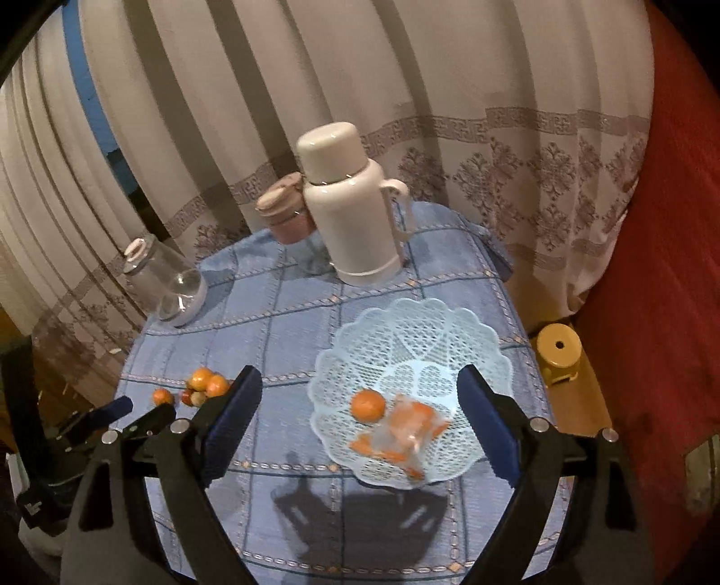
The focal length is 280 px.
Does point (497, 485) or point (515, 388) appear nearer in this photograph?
point (497, 485)

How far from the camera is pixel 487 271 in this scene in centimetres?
41.0

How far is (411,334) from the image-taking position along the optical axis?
343 millimetres

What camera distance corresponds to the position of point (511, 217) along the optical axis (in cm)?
64.3

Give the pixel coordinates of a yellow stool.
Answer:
(560, 353)

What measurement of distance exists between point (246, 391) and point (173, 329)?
0.58 meters

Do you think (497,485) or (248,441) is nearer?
(497,485)

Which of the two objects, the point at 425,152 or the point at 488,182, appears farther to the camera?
the point at 425,152

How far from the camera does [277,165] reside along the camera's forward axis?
0.55m

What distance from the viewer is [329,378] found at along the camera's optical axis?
31.4 centimetres

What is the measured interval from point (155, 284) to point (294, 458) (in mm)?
471

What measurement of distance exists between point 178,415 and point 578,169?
0.99m

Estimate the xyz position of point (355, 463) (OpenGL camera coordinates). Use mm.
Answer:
(-1, -167, -237)

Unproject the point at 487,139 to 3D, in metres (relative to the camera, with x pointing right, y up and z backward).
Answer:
(0.242, 0.289, -0.416)

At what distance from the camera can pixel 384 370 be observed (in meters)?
0.34

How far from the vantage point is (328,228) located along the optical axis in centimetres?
39.0

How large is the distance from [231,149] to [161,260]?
10.39 inches

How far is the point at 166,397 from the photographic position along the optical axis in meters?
0.38

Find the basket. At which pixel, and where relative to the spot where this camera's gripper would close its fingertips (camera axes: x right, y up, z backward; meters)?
(428,328), offset (0.087, -0.005, -0.206)
